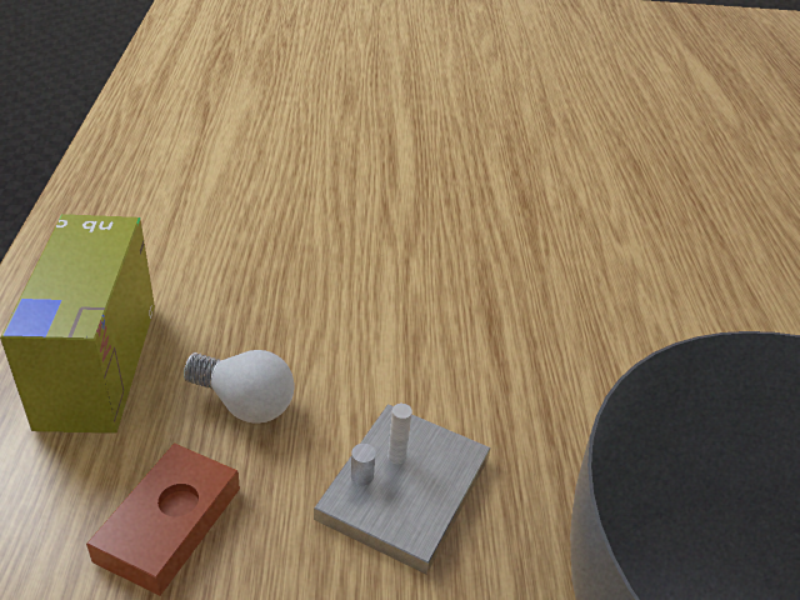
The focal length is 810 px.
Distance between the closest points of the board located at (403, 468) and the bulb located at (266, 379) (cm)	4.4
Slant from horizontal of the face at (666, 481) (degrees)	64
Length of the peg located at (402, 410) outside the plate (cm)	3.5
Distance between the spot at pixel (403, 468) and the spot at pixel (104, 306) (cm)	16.8
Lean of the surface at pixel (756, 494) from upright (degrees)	32
